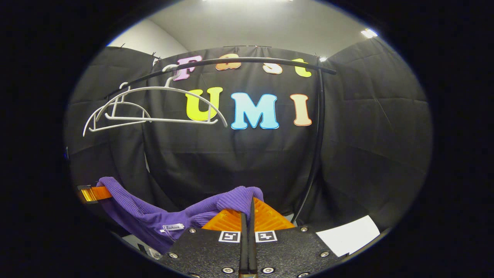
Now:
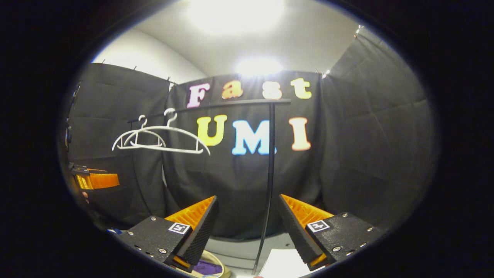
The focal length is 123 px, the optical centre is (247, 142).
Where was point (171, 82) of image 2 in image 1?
[156, 58]
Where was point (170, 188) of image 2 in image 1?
[154, 175]
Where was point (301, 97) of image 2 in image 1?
[302, 75]
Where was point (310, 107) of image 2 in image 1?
[310, 86]
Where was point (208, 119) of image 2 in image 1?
[200, 91]
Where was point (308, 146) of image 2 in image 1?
[309, 122]
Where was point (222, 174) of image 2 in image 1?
[218, 154]
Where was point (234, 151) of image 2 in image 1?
[233, 125]
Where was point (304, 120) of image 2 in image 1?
[305, 97]
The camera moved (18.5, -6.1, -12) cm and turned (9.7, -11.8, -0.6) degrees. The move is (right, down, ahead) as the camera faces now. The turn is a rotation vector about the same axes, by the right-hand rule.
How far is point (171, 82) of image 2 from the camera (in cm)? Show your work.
In image 1: (156, 58)
Lens distortion: too large to triangulate
Estimated depth ≈ 134.9 cm
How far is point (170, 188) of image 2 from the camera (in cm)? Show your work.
In image 1: (154, 175)
Lens distortion: too large to triangulate
Estimated depth ≈ 103.1 cm
